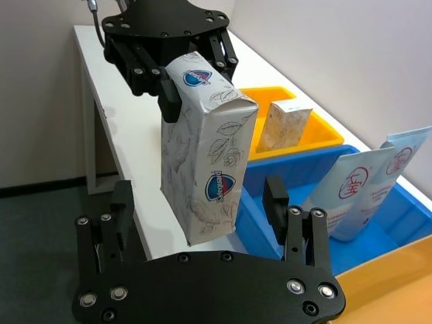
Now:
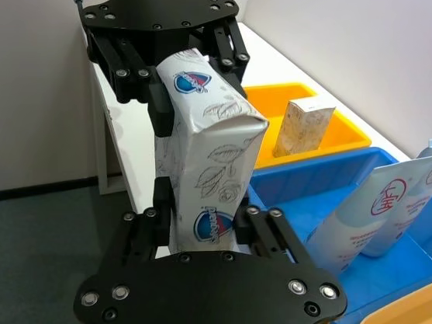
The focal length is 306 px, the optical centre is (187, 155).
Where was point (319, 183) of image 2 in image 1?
[297, 177]
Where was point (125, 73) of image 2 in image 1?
[141, 71]
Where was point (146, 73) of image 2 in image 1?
[158, 71]
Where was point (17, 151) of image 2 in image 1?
[7, 150]
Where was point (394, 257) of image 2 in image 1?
[362, 242]
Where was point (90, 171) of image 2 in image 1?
[78, 171]
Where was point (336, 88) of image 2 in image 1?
[315, 92]
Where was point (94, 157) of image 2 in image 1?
[83, 157]
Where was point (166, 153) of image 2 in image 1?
[170, 138]
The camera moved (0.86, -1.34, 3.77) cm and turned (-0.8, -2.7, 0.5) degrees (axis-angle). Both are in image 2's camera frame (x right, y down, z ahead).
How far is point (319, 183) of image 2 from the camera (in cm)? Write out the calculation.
In image 1: (297, 177)
Lens distortion: small
Corrected for the turn = (297, 177) rotated by (0.8, 2.7, -0.5) degrees = (314, 172)
Disparity in y = 172 - 183 = -11 px
Pixels from centre = 172 - 155 = 17 px
Depth = (focal length * move down - pixels from centre * move ahead) / disparity = (306 * (-1.34) - 17 * 3.77) / (-11) = (-410.04 - 64.09) / (-11) = -474.13 / (-11) = 43.1 cm
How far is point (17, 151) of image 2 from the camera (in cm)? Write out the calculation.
In image 1: (7, 150)
Lens distortion: small
Corrected for the turn = (7, 150) rotated by (0.8, 2.7, -0.5) degrees = (26, 147)
Disparity in x = 26 - 17 = 9 px, too small to triangulate
Estimated depth ~ 108.2 cm
